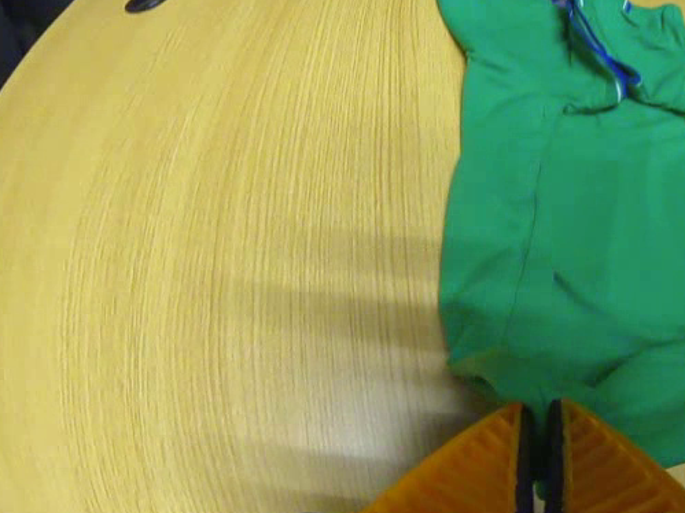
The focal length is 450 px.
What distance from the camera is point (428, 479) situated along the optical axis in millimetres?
94

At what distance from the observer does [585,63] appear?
0.250 m

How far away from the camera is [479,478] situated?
9.0 cm

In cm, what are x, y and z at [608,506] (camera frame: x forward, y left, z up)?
(6.6, -4.7, -6.2)

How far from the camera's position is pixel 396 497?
0.088m

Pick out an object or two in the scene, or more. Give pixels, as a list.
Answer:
- light wooden table [195,210]

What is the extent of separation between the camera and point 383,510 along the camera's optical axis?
0.083 meters

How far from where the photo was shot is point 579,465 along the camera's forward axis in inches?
3.36

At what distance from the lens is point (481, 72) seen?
263 millimetres

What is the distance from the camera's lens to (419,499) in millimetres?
85
